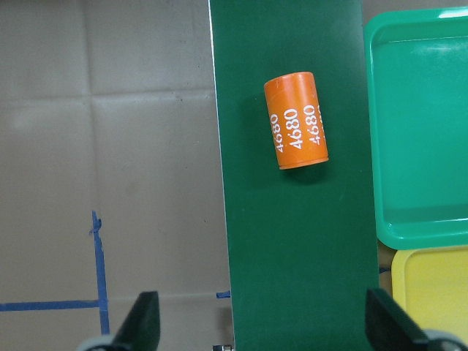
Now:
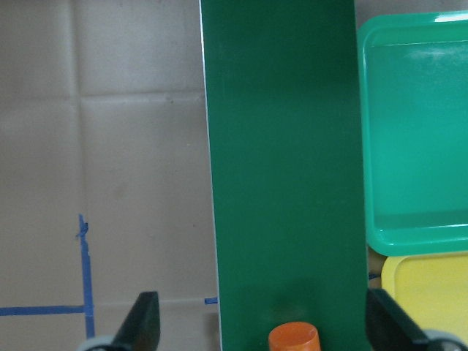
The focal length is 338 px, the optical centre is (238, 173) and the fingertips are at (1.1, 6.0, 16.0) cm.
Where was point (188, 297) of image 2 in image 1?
[200, 292]
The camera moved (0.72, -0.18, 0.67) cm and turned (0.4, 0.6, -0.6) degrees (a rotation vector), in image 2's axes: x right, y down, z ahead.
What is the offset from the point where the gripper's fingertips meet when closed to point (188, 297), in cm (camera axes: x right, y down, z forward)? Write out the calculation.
In image 1: (200, 292)
Lens distortion: small
Corrected for the turn = (200, 292) rotated by (-0.4, -0.6, 0.6) degrees = (195, 294)
Shift in x = 195 - 188 = 7 px, too small to triangulate
Depth: about 40.3 cm
Right of the camera = (x - centre x) * depth / focal length = (188 - 238) * 40.3 / 338 = -6.0 cm
Down from the camera = (y - centre y) * depth / focal length = (297 - 173) * 40.3 / 338 = 14.8 cm
From the fingertips = (right, down, depth) - fingertips = (-6.0, 14.8, 40.3) - (1.1, 6.0, 16.0) = (-7.1, 8.8, 24.3) cm
Between the fingers? no
